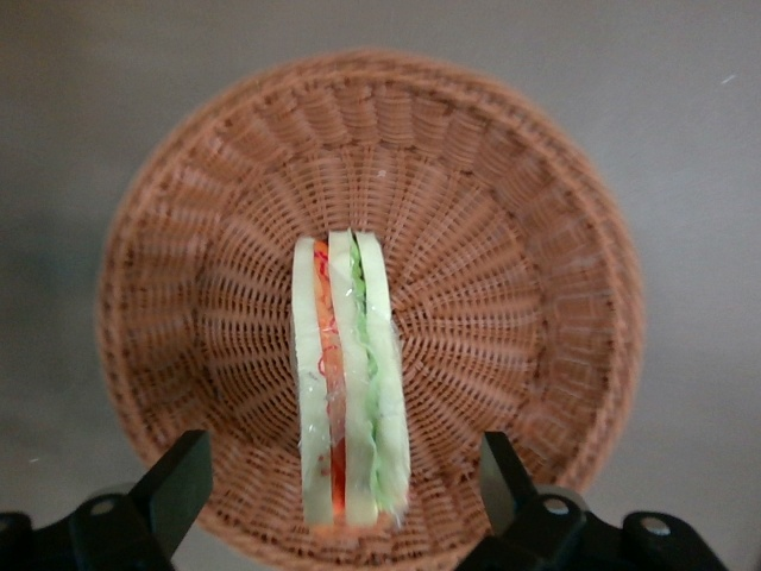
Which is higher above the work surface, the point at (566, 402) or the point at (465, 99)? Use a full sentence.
The one that's higher is the point at (465, 99).
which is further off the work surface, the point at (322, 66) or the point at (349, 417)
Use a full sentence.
Of the point at (322, 66) and the point at (349, 417), the point at (349, 417) is higher.
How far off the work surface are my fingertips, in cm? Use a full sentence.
To bring its tips level with the work surface, the hand must descend 13.9 cm.
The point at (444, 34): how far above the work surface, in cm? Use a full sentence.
Measured up from the work surface, the point at (444, 34) is at 0.0 cm.
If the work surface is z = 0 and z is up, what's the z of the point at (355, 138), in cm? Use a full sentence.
Relative to the work surface, the height of the point at (355, 138) is 1.6 cm.
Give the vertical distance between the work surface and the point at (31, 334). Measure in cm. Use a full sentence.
The point at (31, 334) is 0.0 cm above the work surface.
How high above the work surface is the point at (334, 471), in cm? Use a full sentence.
Relative to the work surface, the height of the point at (334, 471) is 10.8 cm.
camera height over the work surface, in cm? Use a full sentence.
The lens's height over the work surface is 29.3 cm.
